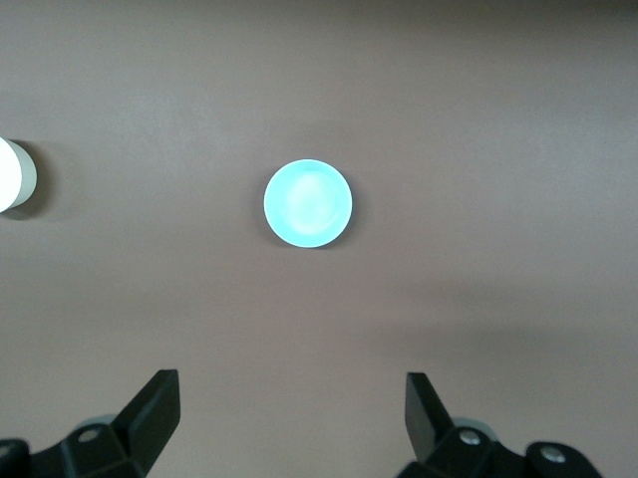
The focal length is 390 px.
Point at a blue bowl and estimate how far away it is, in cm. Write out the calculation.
Position in the image: (307, 204)
Edge pixels: (263, 203), (353, 203)
Span in the image = 353 - 263 = 90 px
True span ≈ 12.5 cm
Depth = focal length × true span / span in the image = 390 × 12.5 / 90 = 54.2 cm
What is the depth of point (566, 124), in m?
0.548
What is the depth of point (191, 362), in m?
0.599
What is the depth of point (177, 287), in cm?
58.8
